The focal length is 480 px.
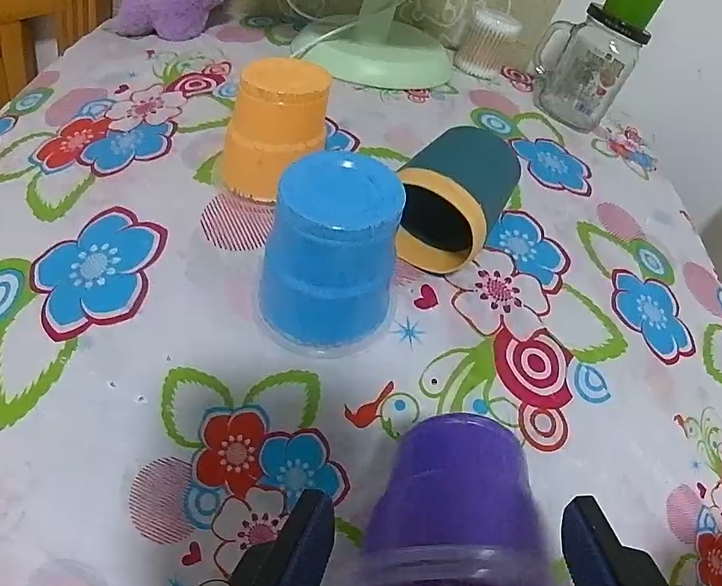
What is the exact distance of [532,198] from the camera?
0.363 meters

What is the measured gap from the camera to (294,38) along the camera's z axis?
49.0 cm

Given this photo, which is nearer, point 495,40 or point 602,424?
point 602,424

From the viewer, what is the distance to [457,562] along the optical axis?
106mm

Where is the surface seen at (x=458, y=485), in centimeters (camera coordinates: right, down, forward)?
(2.9, 5.8, 13.4)

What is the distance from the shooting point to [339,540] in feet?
0.591

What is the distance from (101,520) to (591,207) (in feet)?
1.346

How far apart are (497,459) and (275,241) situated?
126 millimetres

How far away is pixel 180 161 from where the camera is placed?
31.8cm

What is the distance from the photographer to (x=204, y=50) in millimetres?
445

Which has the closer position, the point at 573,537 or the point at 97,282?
the point at 573,537

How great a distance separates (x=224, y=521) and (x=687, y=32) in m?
0.730

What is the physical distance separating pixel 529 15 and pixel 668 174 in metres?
0.358

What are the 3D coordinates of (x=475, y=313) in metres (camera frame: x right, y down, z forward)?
(0.066, 0.011, 0.273)

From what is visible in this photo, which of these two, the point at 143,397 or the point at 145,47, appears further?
the point at 145,47

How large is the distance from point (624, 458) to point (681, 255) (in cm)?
24.5

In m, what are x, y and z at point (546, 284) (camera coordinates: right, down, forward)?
(0.122, -0.008, 0.301)

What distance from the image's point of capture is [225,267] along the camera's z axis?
264 millimetres

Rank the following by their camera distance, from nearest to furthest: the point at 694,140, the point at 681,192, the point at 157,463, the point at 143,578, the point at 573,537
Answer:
the point at 573,537 < the point at 143,578 < the point at 157,463 < the point at 694,140 < the point at 681,192

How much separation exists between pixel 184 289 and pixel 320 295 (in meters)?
0.090

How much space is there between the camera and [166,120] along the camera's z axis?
351 mm

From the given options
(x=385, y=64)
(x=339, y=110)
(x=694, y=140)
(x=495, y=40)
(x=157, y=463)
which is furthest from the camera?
(x=694, y=140)

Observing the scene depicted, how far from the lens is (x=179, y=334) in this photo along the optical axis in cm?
23.2
